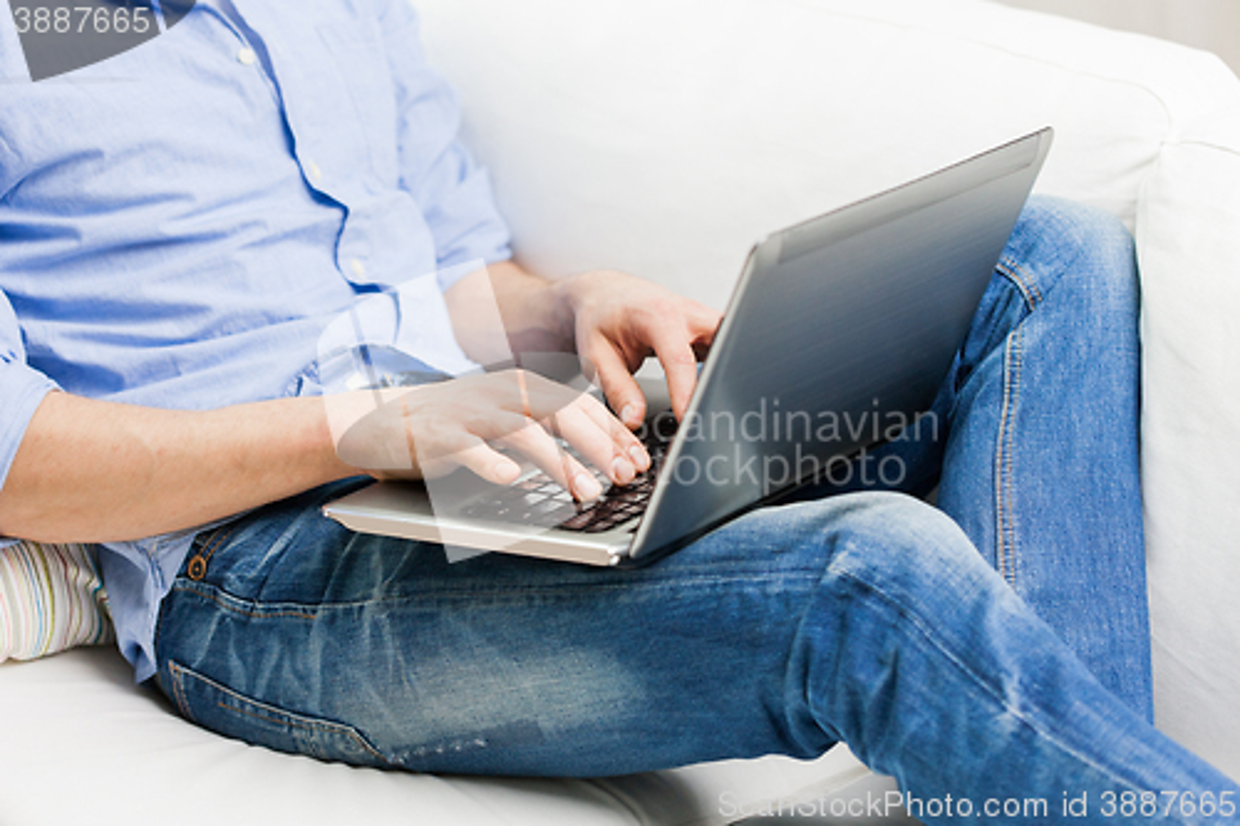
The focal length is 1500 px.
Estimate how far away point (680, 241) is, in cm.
126.0
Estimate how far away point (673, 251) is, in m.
1.267
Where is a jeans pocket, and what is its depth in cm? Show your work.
Pixel: (266, 723)
Edge pixels: (169, 688), (388, 762)
Size in the image = sqrt((388 - 169)^2 + (762 - 688)^2) = 231 px
Actual size ≈ 14.9 cm
Depth = focal length * actual size / size in the image = 1500 * 14.9 / 231 = 96.8 cm
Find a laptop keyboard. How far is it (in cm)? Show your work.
Pixel: (564, 507)
Edge pixels: (462, 514), (653, 487)
Size in the image = sqrt((653 - 462)^2 + (514 - 487)^2) = 193 px
Actual size ≈ 11.2 cm
Depth = focal length * actual size / size in the image = 1500 * 11.2 / 193 = 87.0 cm
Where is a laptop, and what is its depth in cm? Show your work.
Pixel: (767, 378)
Edge pixels: (450, 556), (1050, 145)
Size in the image = sqrt((1050 - 450)^2 + (556 - 145)^2) = 727 px
Actual size ≈ 41.1 cm
Depth = focal length * actual size / size in the image = 1500 * 41.1 / 727 = 84.8 cm
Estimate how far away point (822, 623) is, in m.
0.807
